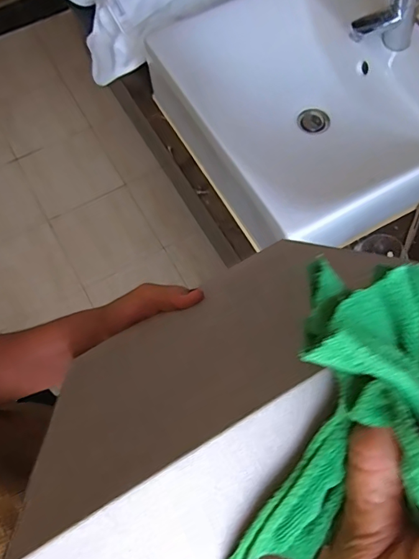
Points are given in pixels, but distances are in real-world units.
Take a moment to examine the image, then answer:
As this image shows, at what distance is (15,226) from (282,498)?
1525 millimetres

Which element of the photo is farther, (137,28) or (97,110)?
(97,110)

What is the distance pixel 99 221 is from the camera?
1.585m

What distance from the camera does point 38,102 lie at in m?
1.677

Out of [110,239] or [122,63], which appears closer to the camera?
[122,63]

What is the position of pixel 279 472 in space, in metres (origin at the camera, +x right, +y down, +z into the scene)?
(0.029, 0.079, 0.175)

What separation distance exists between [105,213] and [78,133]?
1.036ft

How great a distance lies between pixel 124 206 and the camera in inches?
62.46

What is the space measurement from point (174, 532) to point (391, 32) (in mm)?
820

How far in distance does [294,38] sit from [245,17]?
99 millimetres

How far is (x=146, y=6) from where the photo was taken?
87.8 cm

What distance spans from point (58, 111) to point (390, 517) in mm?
1772

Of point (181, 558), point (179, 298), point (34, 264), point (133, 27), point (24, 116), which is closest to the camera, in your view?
point (181, 558)

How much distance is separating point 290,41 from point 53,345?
0.727 meters

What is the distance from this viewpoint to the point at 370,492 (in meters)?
0.156

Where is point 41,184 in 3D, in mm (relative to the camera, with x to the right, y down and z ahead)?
(-576, -321, 1593)

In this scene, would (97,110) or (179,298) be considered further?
(97,110)

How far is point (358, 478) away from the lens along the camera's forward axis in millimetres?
159

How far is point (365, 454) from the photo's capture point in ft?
0.515

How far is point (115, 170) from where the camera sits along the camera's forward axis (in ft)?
5.300

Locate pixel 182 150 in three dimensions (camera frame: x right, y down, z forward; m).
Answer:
(-0.048, -0.237, 0.847)

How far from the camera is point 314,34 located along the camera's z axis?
855 millimetres

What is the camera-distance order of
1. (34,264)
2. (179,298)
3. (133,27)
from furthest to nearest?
(34,264) > (133,27) > (179,298)
